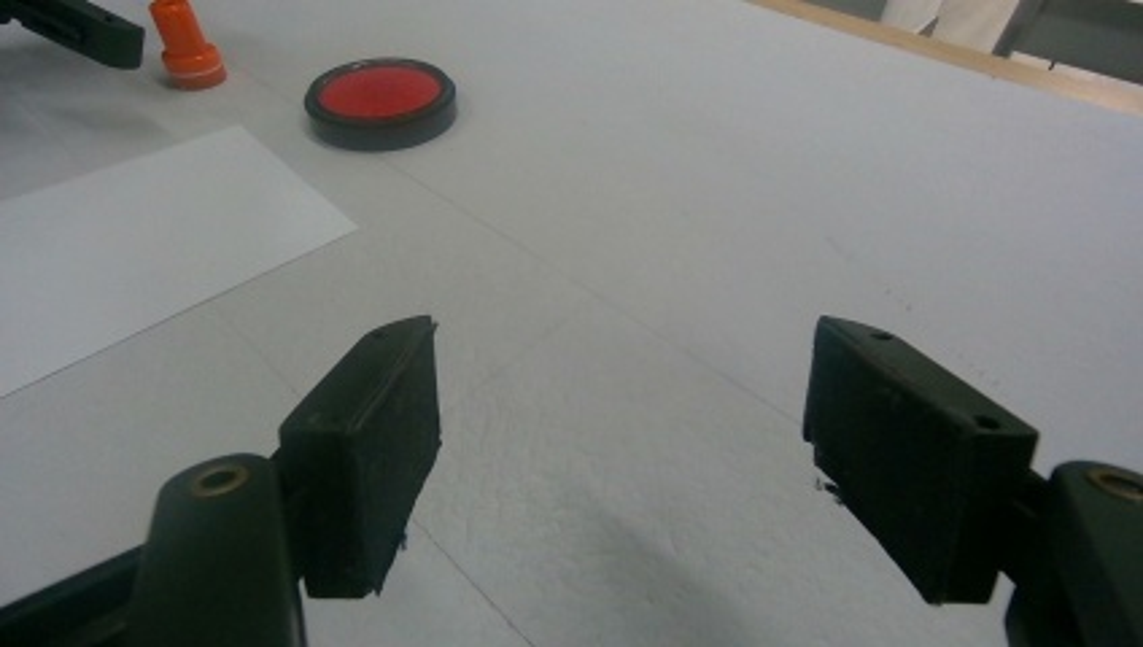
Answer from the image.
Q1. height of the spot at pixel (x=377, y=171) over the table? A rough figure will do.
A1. ~0 in

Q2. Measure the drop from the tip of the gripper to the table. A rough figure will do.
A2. ~2 in

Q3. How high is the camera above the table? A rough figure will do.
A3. ~5 in

